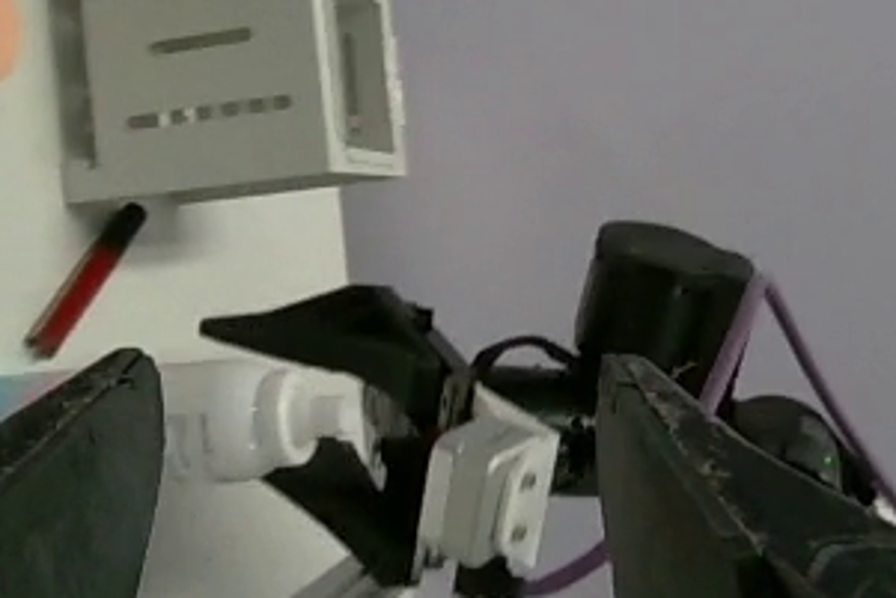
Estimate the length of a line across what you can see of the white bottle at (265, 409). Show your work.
Physical size ≈ 3.7 cm
Edge pixels: (264, 365), (268, 472)
Size in the image = sqrt((268 - 264)^2 + (472 - 365)^2) = 107 px
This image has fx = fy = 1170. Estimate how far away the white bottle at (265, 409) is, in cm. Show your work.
Distance = focal length * physical size / size in the image = 1170 * 3.7 / 107 = 40.5 cm
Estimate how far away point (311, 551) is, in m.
0.752
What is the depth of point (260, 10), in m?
0.500
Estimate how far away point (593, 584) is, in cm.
89.0
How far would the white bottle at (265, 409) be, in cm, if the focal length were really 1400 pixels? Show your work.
Distance = focal length * physical size / size in the image = 1400 * 3.7 / 107 = 48.4 cm
